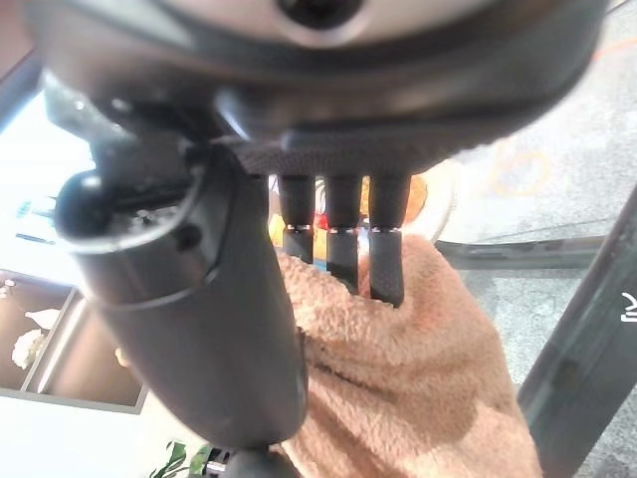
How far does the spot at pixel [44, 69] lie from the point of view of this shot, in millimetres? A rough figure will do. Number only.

42

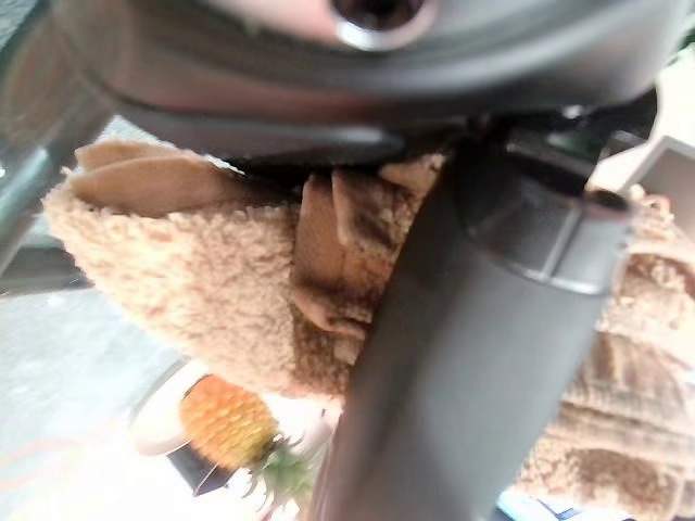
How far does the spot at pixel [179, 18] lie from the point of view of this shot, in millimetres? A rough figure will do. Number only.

39

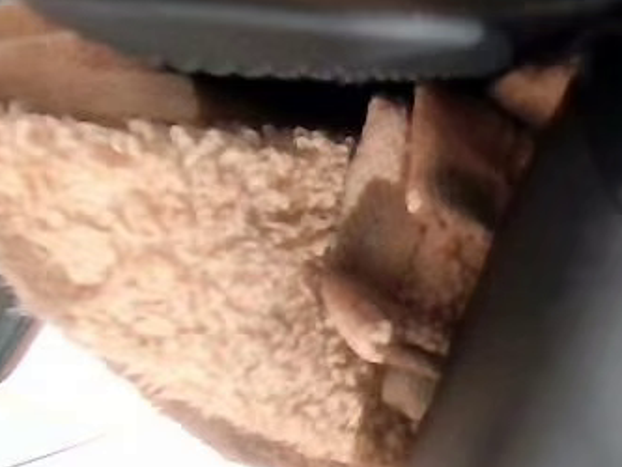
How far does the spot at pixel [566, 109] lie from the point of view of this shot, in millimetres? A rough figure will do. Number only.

69

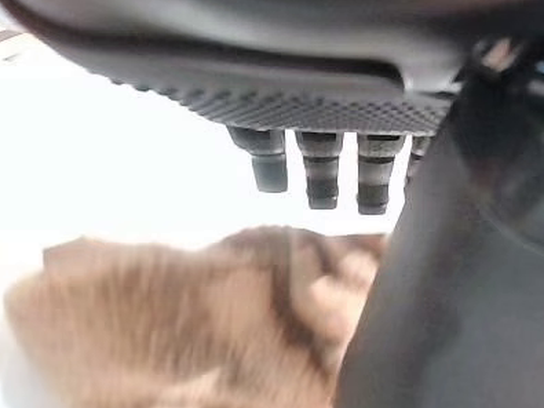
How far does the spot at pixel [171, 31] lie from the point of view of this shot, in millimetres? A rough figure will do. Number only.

60

